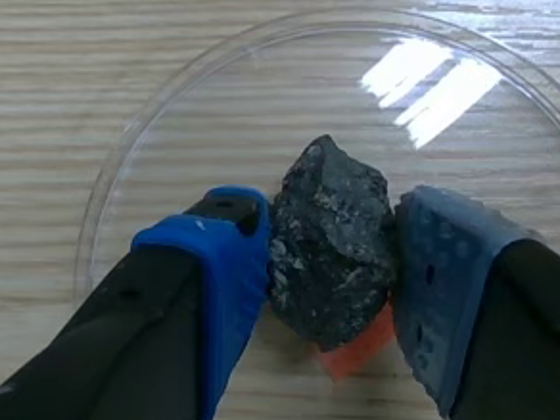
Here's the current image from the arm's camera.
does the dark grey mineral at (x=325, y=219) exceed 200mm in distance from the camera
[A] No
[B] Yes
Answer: [A] No
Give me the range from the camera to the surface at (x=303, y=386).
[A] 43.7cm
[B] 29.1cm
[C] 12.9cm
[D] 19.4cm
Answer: [C] 12.9cm
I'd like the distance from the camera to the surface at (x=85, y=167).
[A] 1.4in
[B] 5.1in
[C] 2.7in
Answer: [B] 5.1in
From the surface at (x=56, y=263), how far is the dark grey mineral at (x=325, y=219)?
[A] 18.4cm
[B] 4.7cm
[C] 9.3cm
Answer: [B] 4.7cm
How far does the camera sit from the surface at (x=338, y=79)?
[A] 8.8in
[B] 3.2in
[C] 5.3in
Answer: [C] 5.3in
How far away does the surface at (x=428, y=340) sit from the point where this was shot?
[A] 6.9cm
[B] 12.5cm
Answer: [B] 12.5cm
